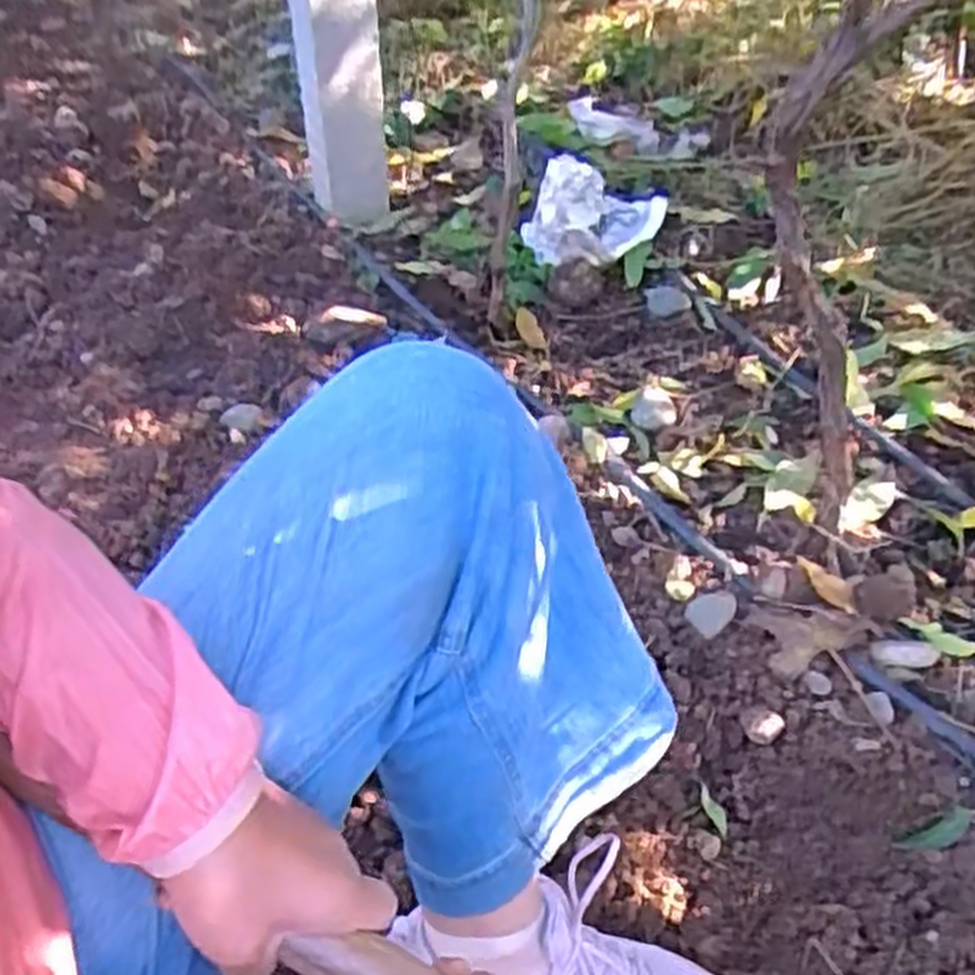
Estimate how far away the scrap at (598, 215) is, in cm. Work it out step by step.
Opposite edges: (540, 183), (657, 234)
True size ≈ 18.3 cm
Size in pixels = √((657 − 540)² + (234 − 183)²) = 128 px
Focal length ≈ 950 px
Distance = focal length × true size / size in pixels = 950 × 18.3 / 128 = 135.8 cm
